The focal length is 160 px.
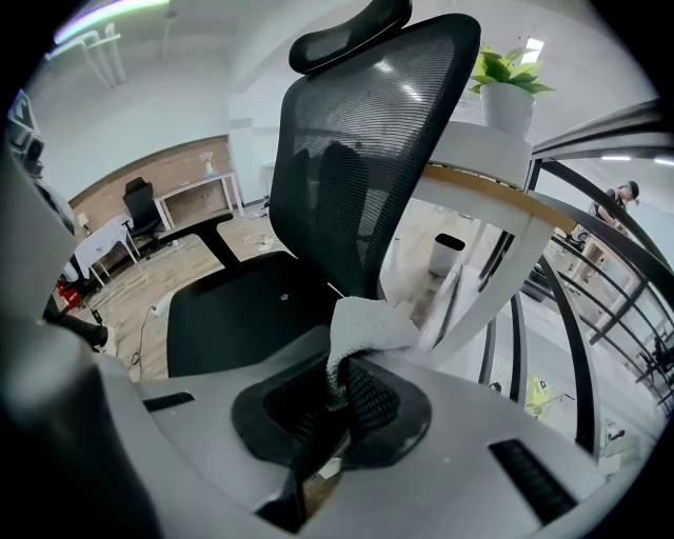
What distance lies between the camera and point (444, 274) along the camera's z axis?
3.659 feet

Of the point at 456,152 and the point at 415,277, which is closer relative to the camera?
the point at 456,152

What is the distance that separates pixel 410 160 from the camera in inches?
6.09

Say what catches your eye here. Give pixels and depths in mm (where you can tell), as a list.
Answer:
- cloth [363, 327]: 107 mm
- potted plant [507, 96]
- backrest [369, 137]: 187 mm

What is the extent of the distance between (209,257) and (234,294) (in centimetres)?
146.4

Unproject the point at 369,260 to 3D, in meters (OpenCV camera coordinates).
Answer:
(0.045, -0.018, 0.237)

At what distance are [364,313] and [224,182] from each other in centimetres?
345.0

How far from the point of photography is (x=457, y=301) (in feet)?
2.76

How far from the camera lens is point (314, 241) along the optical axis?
1.139 feet

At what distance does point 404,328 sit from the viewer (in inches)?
4.44

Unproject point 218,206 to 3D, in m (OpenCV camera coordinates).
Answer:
(-2.250, -1.232, 2.424)

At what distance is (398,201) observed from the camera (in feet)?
0.59

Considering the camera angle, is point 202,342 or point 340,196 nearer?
point 340,196

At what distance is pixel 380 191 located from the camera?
194 mm

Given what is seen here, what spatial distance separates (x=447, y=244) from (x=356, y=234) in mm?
1188

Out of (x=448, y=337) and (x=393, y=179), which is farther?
(x=448, y=337)

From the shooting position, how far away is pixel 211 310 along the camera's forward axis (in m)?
0.35

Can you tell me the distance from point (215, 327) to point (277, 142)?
3.71m
